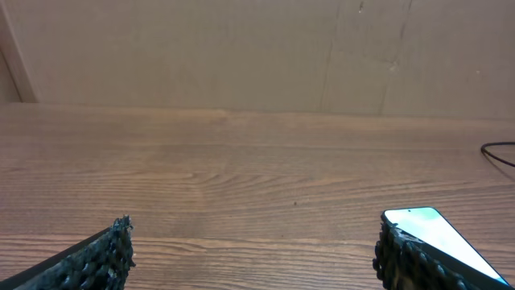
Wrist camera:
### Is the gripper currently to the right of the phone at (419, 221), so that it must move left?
no

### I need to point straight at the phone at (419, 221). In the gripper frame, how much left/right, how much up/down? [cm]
20.1 right, then 15.4 down

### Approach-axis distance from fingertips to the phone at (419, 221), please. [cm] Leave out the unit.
17.8

